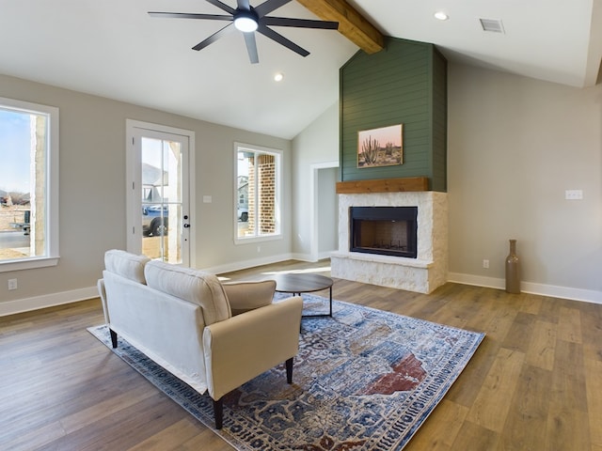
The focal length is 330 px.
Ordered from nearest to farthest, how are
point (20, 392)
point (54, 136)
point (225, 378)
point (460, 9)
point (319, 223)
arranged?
point (225, 378), point (20, 392), point (460, 9), point (54, 136), point (319, 223)

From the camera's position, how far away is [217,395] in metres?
1.76

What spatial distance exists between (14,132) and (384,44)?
16.0ft

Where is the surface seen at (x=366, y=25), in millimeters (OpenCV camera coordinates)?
(857, -2621, 4277)

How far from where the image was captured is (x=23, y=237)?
12.6 ft

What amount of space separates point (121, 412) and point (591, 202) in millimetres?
5181

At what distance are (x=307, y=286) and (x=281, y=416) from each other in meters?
1.49

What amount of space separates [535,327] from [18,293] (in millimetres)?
5540

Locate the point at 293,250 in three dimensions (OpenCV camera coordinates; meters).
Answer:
(-0.16, 0.55, 7.25)

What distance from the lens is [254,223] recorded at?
6.66m

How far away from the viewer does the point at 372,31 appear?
4398 mm

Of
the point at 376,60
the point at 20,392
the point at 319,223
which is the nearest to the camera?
the point at 20,392

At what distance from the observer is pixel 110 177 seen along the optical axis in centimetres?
438

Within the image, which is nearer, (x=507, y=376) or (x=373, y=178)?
(x=507, y=376)

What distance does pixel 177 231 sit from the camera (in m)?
5.22

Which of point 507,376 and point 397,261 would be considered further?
point 397,261

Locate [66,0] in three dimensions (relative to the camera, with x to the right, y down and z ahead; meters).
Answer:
(-2.14, -2.05, 2.97)

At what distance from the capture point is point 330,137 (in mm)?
6418

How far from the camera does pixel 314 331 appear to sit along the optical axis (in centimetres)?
311

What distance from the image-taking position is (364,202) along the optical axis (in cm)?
511

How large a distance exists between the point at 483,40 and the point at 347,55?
6.66 feet

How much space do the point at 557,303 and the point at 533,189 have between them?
147 centimetres
